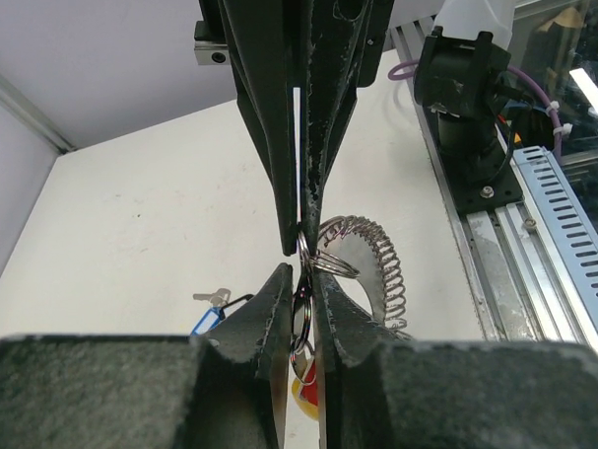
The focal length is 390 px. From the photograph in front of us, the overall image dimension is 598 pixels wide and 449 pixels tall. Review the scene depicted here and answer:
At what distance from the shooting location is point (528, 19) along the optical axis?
0.57 meters

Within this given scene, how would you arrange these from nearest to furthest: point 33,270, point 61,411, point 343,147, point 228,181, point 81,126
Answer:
point 61,411
point 343,147
point 228,181
point 33,270
point 81,126

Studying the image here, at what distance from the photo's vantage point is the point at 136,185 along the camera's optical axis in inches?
25.77

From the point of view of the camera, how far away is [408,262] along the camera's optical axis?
1.356 feet

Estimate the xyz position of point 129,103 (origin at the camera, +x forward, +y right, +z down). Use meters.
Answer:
(0.769, -0.337, -0.241)

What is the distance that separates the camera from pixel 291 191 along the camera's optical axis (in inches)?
5.03

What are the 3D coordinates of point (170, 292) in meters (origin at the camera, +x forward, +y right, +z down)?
(0.500, -0.165, 0.088)

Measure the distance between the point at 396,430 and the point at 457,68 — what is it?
0.39 meters

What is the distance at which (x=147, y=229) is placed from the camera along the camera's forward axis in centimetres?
58.3

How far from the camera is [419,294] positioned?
1.280ft

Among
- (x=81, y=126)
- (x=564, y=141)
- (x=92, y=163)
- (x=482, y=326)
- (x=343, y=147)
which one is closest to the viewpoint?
(x=482, y=326)

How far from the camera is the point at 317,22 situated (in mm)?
109

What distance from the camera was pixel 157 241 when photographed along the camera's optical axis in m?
0.56

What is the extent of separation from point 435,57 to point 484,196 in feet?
0.52

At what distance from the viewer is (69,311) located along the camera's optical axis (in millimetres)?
543

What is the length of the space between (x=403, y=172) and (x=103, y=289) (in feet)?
1.44

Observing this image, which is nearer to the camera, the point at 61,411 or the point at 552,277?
the point at 61,411

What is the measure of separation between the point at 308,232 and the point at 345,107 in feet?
0.21

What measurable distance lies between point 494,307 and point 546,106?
268mm

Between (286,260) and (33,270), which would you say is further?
(33,270)

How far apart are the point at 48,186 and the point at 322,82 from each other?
804 millimetres

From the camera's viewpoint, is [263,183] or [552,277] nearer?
[552,277]

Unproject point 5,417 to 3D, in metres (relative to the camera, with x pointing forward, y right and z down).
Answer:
(0.031, -0.023, 0.015)
